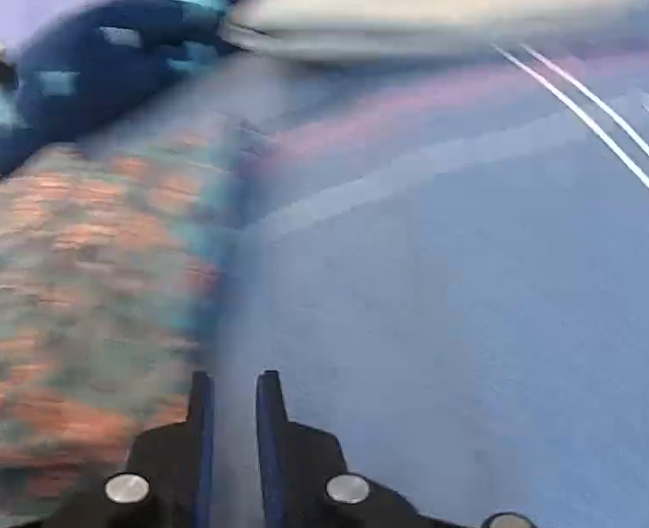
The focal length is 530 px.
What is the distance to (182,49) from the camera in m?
0.359

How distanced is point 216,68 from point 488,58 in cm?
19.2

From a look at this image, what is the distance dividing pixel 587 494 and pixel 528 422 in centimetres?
2.5

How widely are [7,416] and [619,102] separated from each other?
0.933 feet

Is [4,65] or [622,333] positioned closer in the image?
[622,333]

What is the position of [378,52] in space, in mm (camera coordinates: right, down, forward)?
(29, -103, 247)

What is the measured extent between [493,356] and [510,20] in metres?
0.178

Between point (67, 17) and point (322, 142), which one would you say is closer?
point (322, 142)

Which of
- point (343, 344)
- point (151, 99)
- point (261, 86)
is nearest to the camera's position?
point (343, 344)

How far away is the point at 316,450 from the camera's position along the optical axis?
9.6cm

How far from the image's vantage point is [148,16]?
13.00 inches

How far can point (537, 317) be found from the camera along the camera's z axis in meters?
0.145

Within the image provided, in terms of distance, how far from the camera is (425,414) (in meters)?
0.136

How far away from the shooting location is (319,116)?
24.8 centimetres

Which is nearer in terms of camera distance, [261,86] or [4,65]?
[4,65]

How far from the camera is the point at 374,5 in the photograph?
0.804 feet

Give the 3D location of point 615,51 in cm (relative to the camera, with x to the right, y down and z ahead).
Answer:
(15.7, -10.6, 23.1)

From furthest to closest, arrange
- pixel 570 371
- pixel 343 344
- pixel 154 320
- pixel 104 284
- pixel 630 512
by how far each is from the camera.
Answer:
pixel 104 284, pixel 154 320, pixel 343 344, pixel 570 371, pixel 630 512

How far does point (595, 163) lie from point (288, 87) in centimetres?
16.9

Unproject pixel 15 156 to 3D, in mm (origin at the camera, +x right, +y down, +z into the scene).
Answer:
(-258, -91, 387)

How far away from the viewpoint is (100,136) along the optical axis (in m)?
0.346

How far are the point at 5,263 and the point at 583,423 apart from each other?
293 millimetres

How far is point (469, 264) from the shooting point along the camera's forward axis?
164 mm
